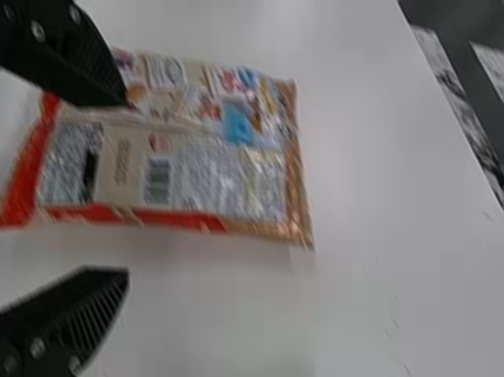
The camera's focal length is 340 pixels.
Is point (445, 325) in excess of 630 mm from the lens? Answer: No
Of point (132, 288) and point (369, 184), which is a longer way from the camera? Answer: Point (369, 184)
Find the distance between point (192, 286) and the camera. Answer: 256 mm
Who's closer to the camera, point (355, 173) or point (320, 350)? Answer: Point (320, 350)
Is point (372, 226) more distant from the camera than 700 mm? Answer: No
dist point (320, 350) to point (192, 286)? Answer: 111 mm
